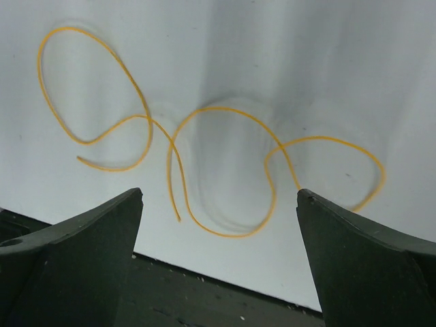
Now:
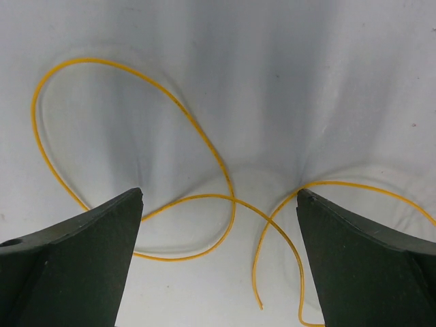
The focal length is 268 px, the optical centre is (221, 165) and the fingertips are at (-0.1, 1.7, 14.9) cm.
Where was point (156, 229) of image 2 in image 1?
[106, 146]
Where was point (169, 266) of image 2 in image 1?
[115, 177]
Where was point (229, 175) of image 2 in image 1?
[147, 105]
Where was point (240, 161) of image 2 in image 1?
[153, 95]
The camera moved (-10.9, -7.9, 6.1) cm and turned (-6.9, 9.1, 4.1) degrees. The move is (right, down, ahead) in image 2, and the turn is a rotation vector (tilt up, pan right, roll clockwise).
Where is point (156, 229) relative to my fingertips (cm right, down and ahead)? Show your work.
Match in image 1: (106, 146)
Lens distortion: small
Without the rotation = (106, 146) rotated by (6.9, -9.1, -4.1) degrees = (47, 121)
Disparity in x = 47 − 156 = -109 px
Pixels from centre = 47 − 221 = -174 px
Depth = (focal length × move right − pixels from centre × move ahead) ÷ disparity = (268 × (-10.9) − (-174) × 6.1) ÷ (-109) = (-2921.2 − (-1061.4)) ÷ (-109) = -1859.8 ÷ (-109) = 17.1 cm
Right of the camera = (x − centre x) × depth ÷ focal length = (156 − 221) × 17.1 ÷ 268 = -4.1 cm
Down from the camera = (y − centre y) × depth ÷ focal length = (229 − 165) × 17.1 ÷ 268 = 4.1 cm
Offset = (right, down, depth) − fingertips = (-4.1, 4.1, 17.1) − (-0.1, 1.7, 14.9) = (-4.0, 2.4, 2.2) cm
If I closed now, would that point be between the fingertips? no
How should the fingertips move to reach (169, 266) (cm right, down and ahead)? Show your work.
Match in image 1: (115, 177)
Lens distortion: small
Without the rotation = (115, 177) rotated by (6.9, -9.1, -4.1) degrees = (62, 154)
Disparity in y = 154 − 266 = -112 px
Pixels from centre = 154 − 165 = -11 px
Depth = (focal length × move down − pixels from centre × move ahead) ÷ disparity = (268 × (-7.9) − (-11) × 6.1) ÷ (-112) = (-2117.2 − (-67.1)) ÷ (-112) = -2050.1 ÷ (-112) = 18.3 cm
Right of the camera = (x − centre x) × depth ÷ focal length = (169 − 221) × 18.3 ÷ 268 = -3.6 cm
Down from the camera = (y − centre y) × depth ÷ focal length = (266 − 165) × 18.3 ÷ 268 = 6.9 cm
Offset = (right, down, depth) − fingertips = (-3.6, 6.9, 18.3) − (-0.1, 1.7, 14.9) = (-3.5, 5.2, 3.4) cm
If I closed now, would that point be between the fingertips? no
